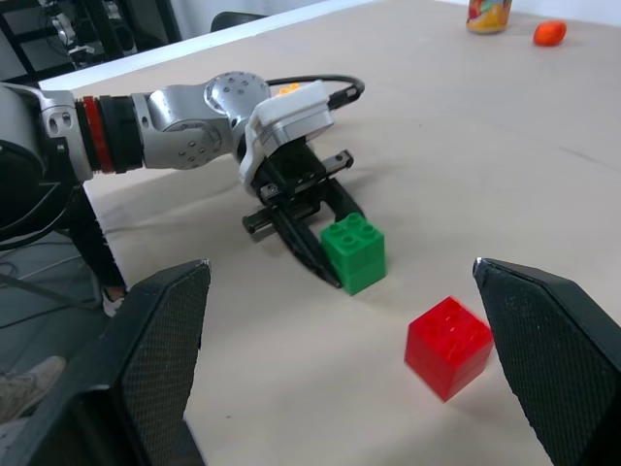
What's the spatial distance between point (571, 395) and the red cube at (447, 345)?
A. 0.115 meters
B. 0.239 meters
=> A. 0.115 meters
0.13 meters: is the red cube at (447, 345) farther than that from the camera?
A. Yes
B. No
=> A. Yes
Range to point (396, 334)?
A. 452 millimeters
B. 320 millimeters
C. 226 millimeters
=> C. 226 millimeters
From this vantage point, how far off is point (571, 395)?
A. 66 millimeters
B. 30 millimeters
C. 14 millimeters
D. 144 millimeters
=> A. 66 millimeters
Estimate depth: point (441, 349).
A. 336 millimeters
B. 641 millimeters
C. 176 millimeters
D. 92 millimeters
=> C. 176 millimeters
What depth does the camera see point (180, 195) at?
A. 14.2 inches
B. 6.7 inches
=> A. 14.2 inches
